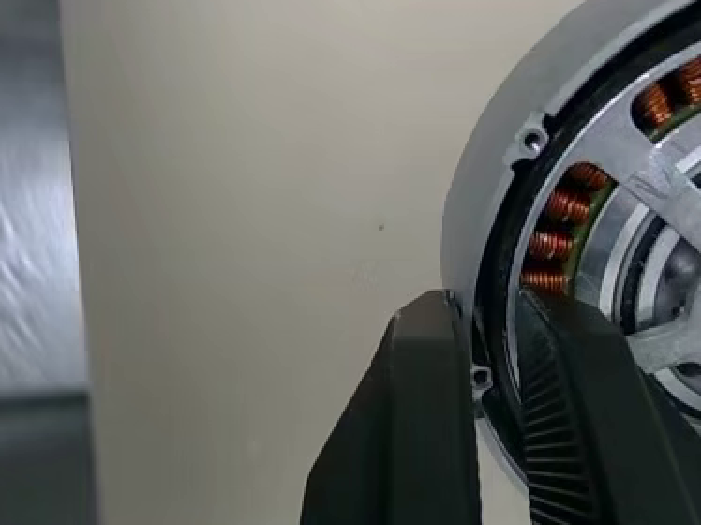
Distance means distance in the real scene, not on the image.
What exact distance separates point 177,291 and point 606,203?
7.9 cm

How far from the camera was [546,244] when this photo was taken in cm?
9.6

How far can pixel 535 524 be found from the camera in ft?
0.251

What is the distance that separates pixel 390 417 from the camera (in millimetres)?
69

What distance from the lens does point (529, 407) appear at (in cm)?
8.0

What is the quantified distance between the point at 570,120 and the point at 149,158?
7.9 centimetres

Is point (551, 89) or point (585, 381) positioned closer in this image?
point (585, 381)

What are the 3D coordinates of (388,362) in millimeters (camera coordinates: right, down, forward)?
(4, 10, 75)

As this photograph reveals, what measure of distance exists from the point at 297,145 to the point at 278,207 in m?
0.012

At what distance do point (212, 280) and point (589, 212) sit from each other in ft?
0.234

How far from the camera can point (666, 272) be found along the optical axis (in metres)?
0.093

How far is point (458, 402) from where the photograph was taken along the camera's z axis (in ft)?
0.229

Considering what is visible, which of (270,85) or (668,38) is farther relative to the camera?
(270,85)

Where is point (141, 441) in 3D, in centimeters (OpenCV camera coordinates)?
(-3.8, 3.2, 13.8)

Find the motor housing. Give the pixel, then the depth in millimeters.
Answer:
(507, 139), 97 millimeters

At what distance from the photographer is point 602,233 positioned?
9.3 centimetres

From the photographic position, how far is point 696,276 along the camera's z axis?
0.091 metres

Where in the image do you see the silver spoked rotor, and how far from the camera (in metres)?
[688, 231], 0.088 metres

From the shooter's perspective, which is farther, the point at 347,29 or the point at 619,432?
the point at 347,29
